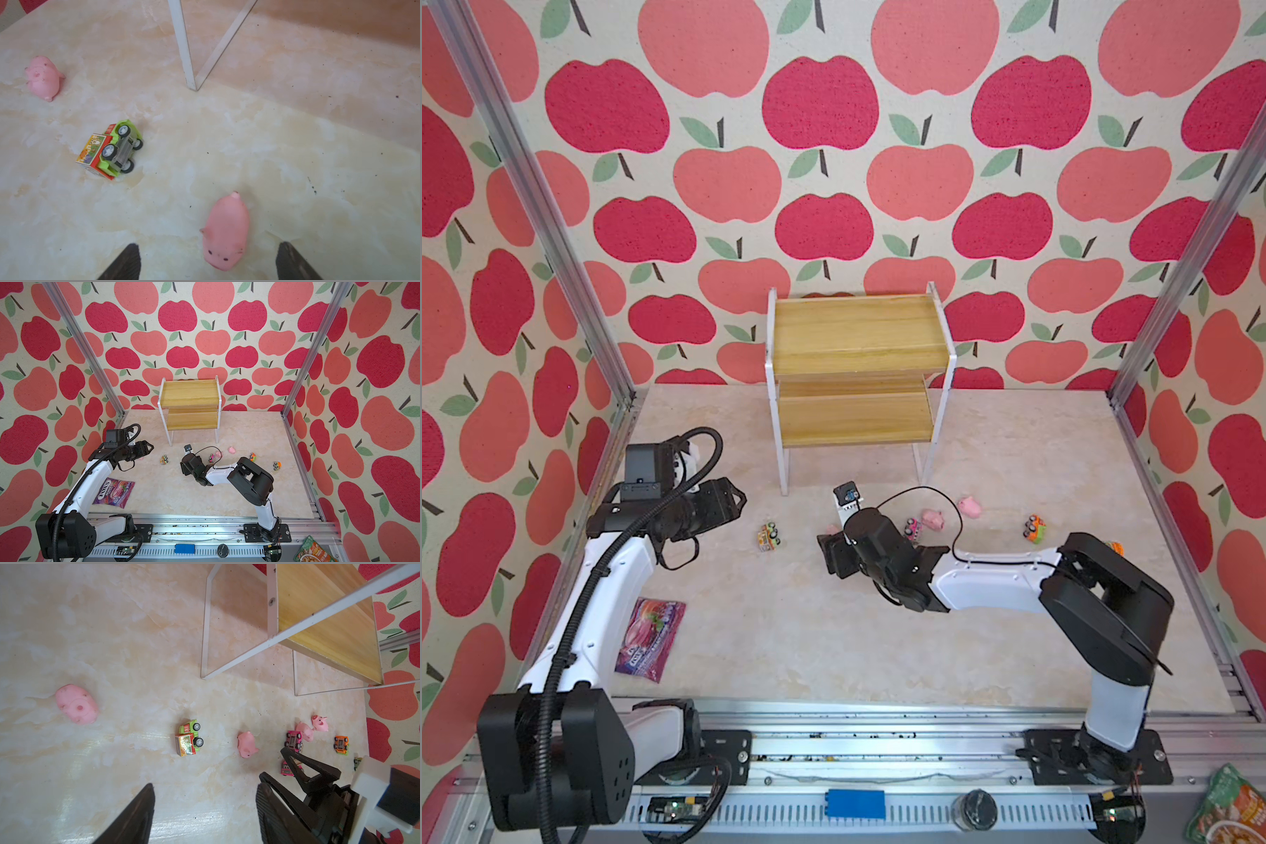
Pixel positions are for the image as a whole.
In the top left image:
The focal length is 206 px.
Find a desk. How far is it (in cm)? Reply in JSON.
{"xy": [325, 152], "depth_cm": 18.8}
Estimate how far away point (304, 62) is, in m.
0.24
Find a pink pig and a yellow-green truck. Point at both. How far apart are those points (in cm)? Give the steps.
Pink pig: pixel (224, 231), depth ~ 14.7 cm
Yellow-green truck: pixel (114, 152), depth ~ 17.6 cm
Difference across the image ~ 10.4 cm
Depth difference = 17.6 - 14.7 = 2.9 cm
Total distance = sqrt(difference across the image**2 + depth difference**2) = sqrt(10.4**2 + 2.9**2) = 10.8 cm
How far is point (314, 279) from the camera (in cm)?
7.5
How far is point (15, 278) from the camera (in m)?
0.17
